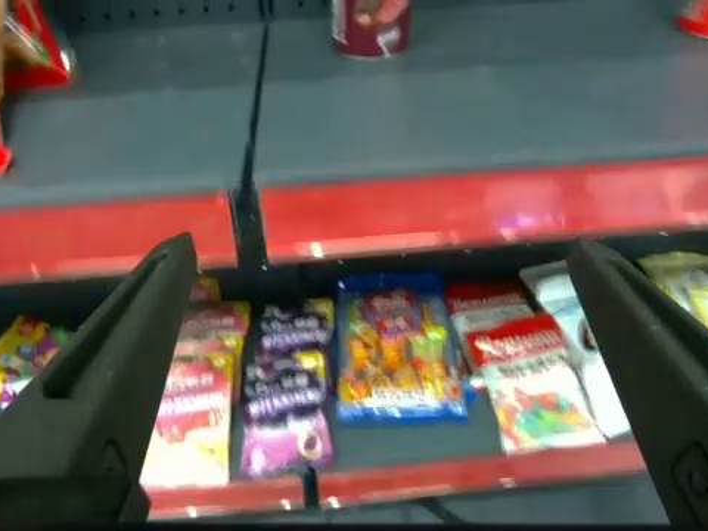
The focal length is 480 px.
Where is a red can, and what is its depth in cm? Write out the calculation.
Position in the image: (370, 37)
Edge pixels: (332, 29), (409, 29)
Span in pixels = 409 - 332 = 77 px
Physical span ≈ 6.4 cm
Distance = focal length * physical span / span in pixels = 480 * 6.4 / 77 = 39.9 cm
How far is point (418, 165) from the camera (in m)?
0.277
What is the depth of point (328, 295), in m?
0.729
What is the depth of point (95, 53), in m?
0.447
